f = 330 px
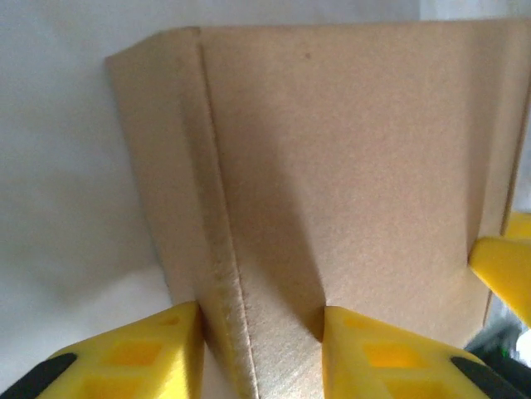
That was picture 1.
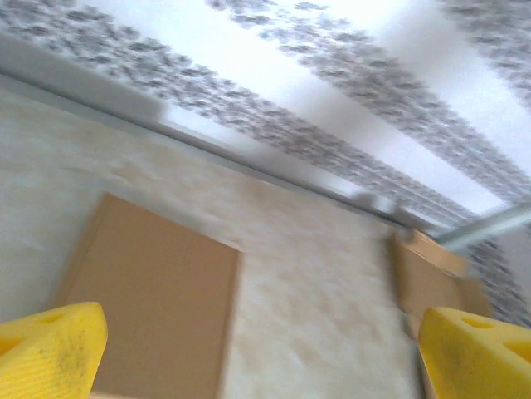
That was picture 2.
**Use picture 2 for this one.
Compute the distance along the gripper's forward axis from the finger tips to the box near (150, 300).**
That'd be 0.139 m.

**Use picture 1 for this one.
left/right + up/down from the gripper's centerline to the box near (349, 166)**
You'd go 0.022 m right and 0.043 m up.

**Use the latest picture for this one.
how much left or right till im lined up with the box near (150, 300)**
I'd say 0.093 m left.

